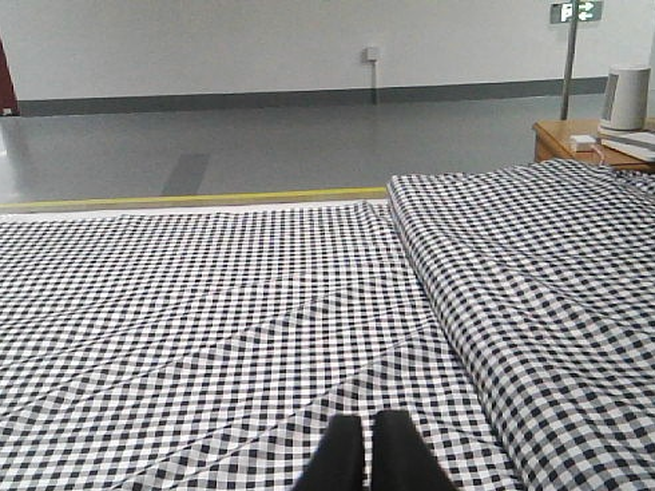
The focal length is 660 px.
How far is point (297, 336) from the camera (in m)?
1.001
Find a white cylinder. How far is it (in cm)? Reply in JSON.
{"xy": [626, 99], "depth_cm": 190.1}
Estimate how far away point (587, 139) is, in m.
1.844
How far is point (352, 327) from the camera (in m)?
1.021
